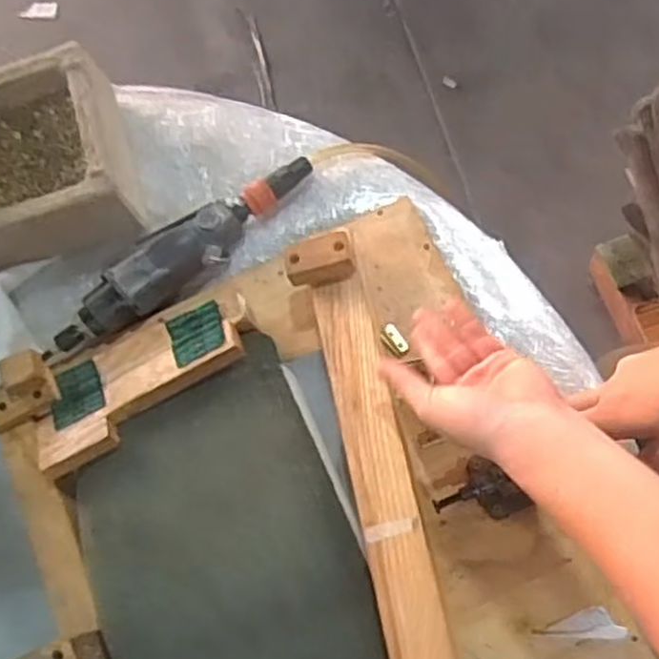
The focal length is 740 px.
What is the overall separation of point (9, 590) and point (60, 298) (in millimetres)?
278

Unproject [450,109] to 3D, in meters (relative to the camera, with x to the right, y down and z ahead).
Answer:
(0.278, -0.495, 1.707)

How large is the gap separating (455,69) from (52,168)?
45.94 inches

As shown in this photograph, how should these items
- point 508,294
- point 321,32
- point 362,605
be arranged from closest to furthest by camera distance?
point 362,605, point 508,294, point 321,32

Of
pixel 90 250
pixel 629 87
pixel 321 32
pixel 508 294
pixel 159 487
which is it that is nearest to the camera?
pixel 159 487

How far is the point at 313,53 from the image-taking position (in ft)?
6.127

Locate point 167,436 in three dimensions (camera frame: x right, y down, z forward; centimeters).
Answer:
(-13.3, 9.0, 62.2)

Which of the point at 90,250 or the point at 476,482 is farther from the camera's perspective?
the point at 90,250

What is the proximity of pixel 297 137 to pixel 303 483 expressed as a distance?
376 millimetres

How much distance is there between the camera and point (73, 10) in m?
2.017

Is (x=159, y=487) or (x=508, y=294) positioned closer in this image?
(x=159, y=487)

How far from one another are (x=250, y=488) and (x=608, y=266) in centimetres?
101.0

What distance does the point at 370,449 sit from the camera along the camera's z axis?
0.579m

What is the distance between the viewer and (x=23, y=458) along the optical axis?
0.651 m

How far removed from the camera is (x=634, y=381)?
1.716 feet

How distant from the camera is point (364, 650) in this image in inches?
20.62

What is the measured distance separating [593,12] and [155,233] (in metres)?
1.448

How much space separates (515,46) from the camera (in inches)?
68.49

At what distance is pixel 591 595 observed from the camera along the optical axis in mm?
562

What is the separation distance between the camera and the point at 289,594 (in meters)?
0.549

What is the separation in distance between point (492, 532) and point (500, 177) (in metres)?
1.153

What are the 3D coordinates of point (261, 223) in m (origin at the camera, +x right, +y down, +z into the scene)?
(-0.064, -0.101, 0.746)

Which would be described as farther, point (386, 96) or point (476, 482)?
point (386, 96)
